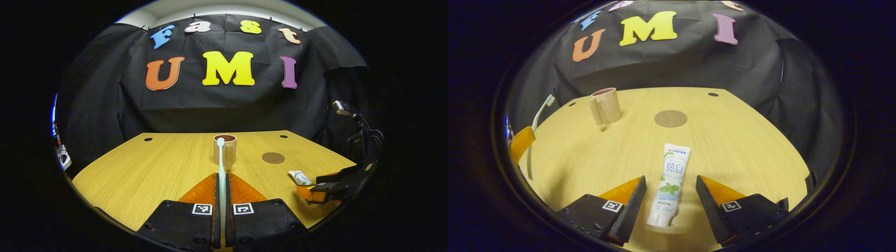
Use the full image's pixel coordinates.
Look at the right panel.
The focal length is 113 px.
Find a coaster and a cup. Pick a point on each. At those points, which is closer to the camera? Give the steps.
Coaster: pixel (670, 118), depth ≈ 29.3 cm
Cup: pixel (606, 105), depth ≈ 23.9 cm
Depths: 23.9 < 29.3
Closer: cup
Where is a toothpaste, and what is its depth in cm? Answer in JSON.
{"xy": [670, 184], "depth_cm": 11.1}
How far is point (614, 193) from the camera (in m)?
0.09
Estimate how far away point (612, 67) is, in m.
0.55
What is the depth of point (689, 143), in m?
0.21
